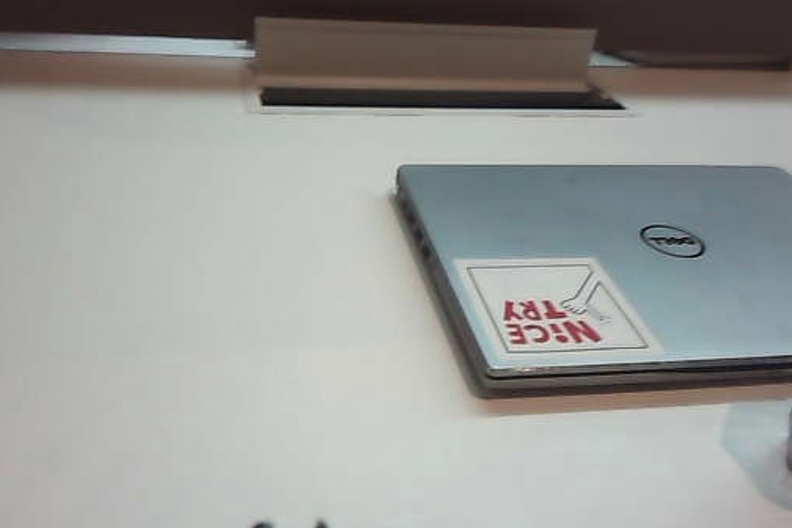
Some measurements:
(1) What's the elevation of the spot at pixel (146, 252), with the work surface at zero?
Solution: 0.0 centimeters
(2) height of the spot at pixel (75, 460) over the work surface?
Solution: 0.0 centimeters
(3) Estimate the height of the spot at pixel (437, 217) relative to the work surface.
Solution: 2.1 centimeters
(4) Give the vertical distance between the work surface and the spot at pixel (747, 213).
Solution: 2.1 centimeters
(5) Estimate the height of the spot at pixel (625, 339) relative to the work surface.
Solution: 2.0 centimeters
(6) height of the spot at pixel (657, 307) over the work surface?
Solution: 2.0 centimeters
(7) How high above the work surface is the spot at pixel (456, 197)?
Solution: 2.1 centimeters
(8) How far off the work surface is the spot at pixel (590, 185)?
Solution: 2.1 centimeters
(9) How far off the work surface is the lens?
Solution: 24.6 centimeters
